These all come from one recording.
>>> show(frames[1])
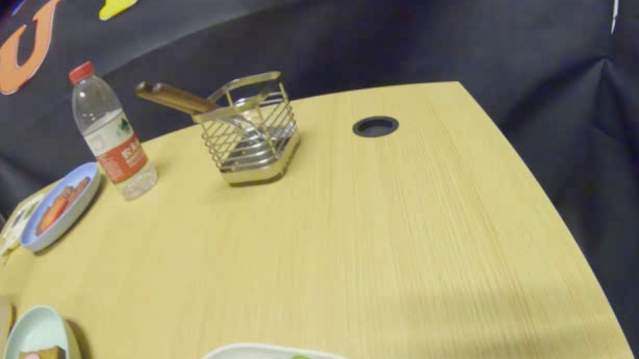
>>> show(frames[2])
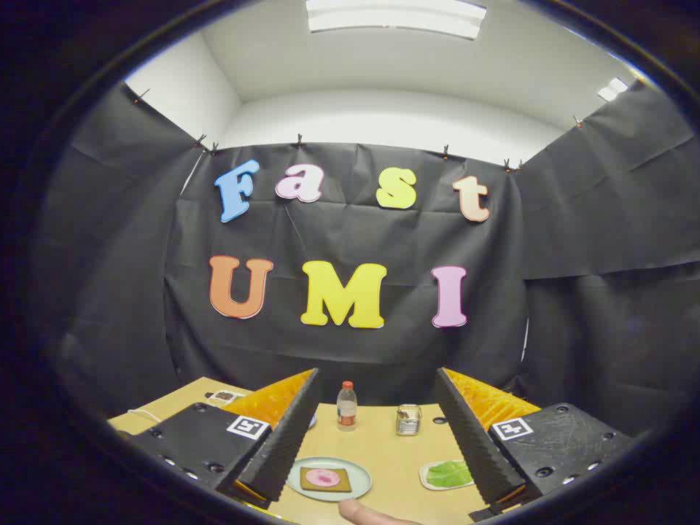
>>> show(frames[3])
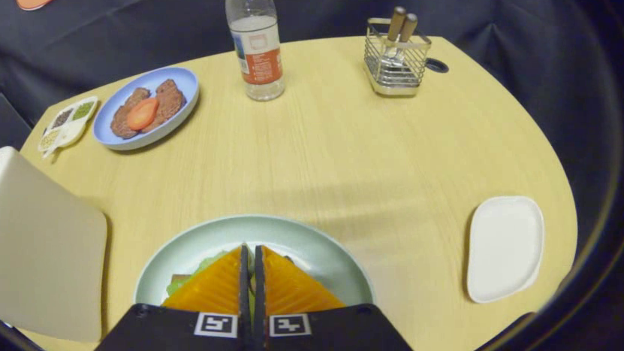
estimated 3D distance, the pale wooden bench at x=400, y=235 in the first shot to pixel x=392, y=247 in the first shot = 1.3 cm
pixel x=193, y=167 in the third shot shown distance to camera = 26.9 cm
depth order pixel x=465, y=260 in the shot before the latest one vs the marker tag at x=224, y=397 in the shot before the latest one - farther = Pixel x=465, y=260 in the shot before the latest one
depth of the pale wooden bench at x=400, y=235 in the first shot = 23.3 cm
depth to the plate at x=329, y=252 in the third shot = 19.2 cm
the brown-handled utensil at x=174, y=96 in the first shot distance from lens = 27.8 cm
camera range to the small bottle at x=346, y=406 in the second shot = 56.8 cm
